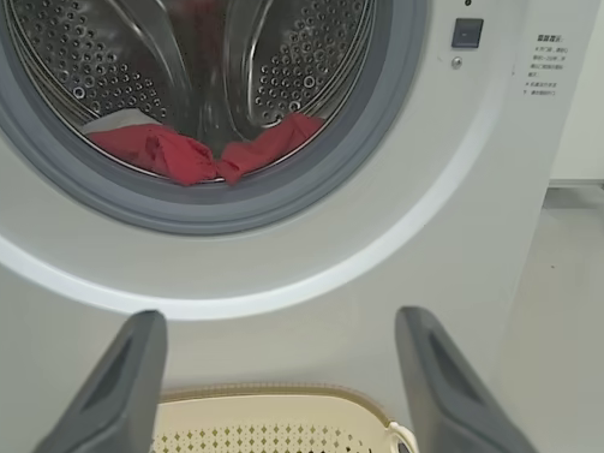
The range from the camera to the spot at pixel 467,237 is 0.483 m.
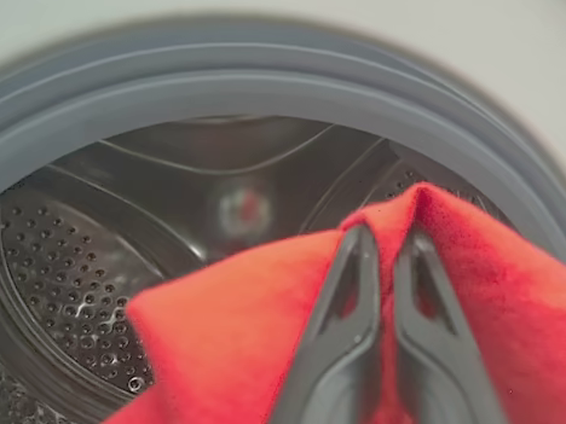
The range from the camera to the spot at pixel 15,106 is 0.172 m.
